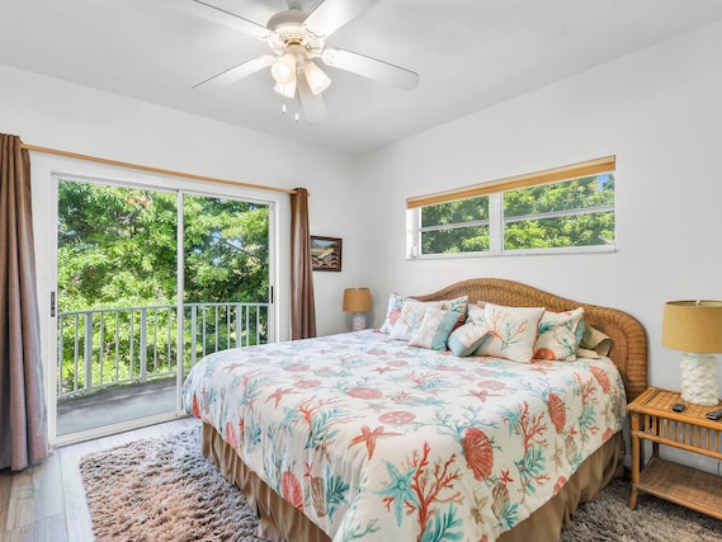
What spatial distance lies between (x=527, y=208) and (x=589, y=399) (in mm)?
1570

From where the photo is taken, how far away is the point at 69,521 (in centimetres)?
187

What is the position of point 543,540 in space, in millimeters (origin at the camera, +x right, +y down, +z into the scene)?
(736, 1083, 1538)

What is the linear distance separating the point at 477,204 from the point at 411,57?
140cm

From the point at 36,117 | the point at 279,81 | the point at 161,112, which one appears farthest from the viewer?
the point at 161,112

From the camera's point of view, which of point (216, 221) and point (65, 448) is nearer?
point (65, 448)

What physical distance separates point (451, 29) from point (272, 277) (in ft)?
8.62

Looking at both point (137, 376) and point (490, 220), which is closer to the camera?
point (490, 220)

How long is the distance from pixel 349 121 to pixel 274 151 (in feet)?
2.81

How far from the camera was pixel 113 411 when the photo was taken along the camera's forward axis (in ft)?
11.3

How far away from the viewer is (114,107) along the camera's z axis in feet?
9.47

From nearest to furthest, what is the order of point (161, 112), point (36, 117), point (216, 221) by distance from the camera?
point (36, 117) → point (161, 112) → point (216, 221)

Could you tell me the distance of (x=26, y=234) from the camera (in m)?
2.43

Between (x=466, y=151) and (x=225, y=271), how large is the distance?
2675mm

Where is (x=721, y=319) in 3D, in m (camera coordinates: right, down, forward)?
(1.74, 0.23, 1.85)

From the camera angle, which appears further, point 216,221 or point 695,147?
point 216,221

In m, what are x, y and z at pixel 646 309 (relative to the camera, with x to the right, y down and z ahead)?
(1.75, 0.23, 2.35)

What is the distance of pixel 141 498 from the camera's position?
204 centimetres

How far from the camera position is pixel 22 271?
239 centimetres

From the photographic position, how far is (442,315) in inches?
110

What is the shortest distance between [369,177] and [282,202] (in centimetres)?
106

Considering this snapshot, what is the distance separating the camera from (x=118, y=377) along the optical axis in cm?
407

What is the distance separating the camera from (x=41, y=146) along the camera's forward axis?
8.46 feet
